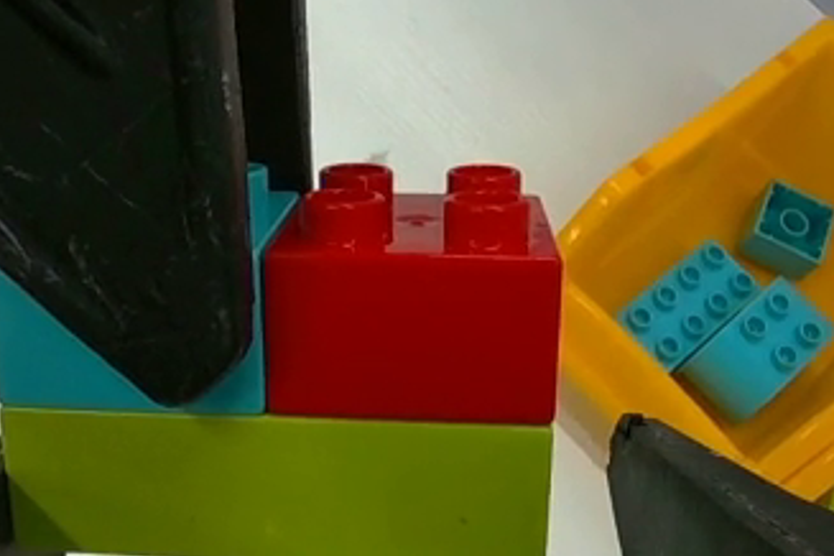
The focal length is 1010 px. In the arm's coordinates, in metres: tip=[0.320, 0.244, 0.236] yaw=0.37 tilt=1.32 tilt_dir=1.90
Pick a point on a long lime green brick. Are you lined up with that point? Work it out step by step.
Long lime green brick: at (284, 488)
Going straight down, the gripper lands at: (338, 437)
Error right in the image ~ -0.010 m
Error up in the image ~ -0.017 m
Image right, in the arm's axes = (cos(yaw), sin(yaw)) = (cos(0.37), sin(0.37)) = (0.932, 0.362)
Image up, in the arm's axes = (-sin(yaw), cos(yaw)) = (-0.362, 0.932)
Move = error right * image right + error up * image up = -0.010 * (0.932, 0.362) + (-0.017) * (-0.362, 0.932) = (-0.003, -0.019) m
New position = tip + move = (0.320, 0.244) + (-0.003, -0.019) = (0.317, 0.225) m
Length of the move = sqrt((-0.003)**2 + (-0.019)**2) = 0.019 m
Lined up (within 0.02 m)? 0.019 < 0.02, so yes
